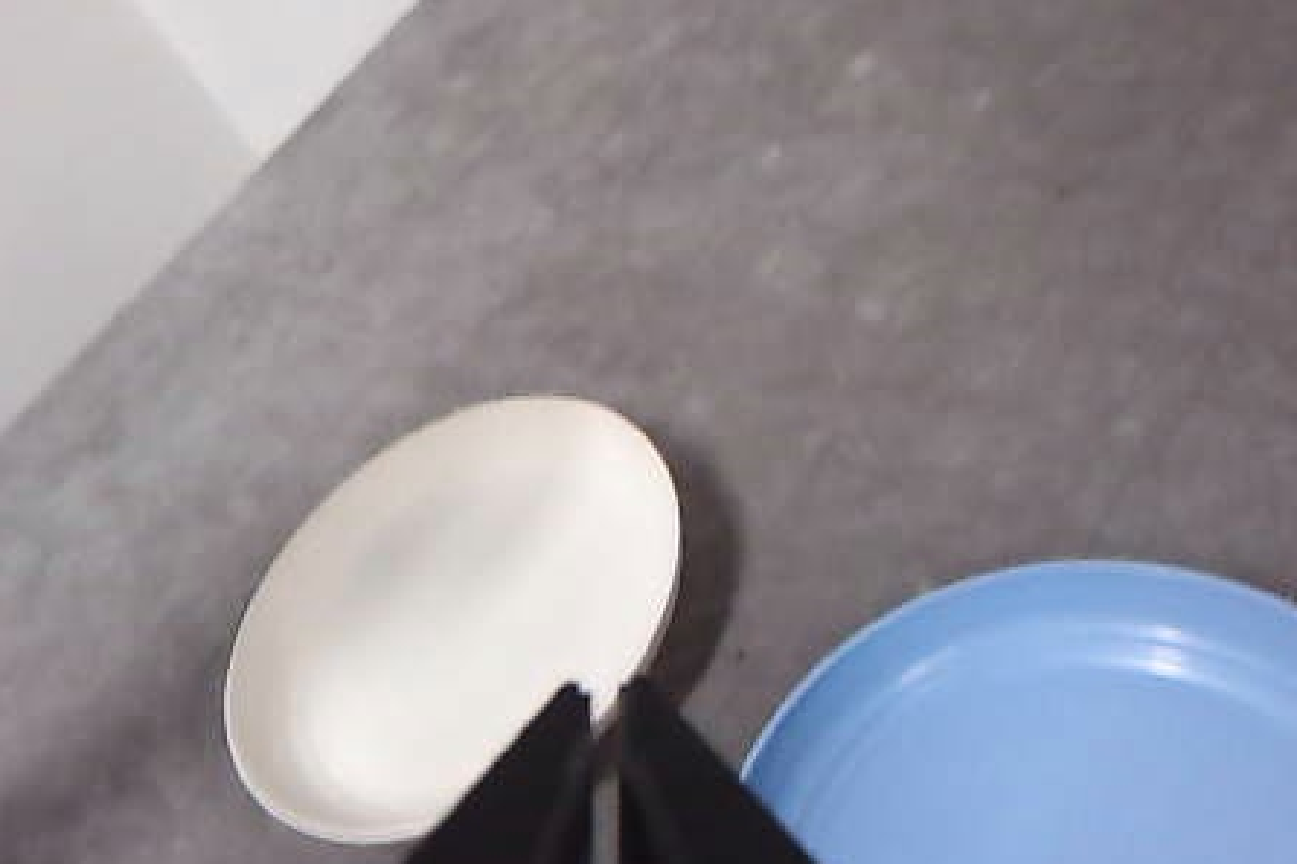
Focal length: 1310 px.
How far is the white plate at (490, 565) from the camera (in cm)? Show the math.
True span ≈ 19.4 cm
Edges: (231, 753), (664, 469)
Span in the image = sqrt((664 - 231)^2 + (753 - 469)^2) = 518 px
Distance = focal length * true span / span in the image = 1310 * 19.4 / 518 = 49.1 cm
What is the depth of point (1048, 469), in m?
0.45
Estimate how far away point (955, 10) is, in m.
0.66
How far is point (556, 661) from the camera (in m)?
0.48
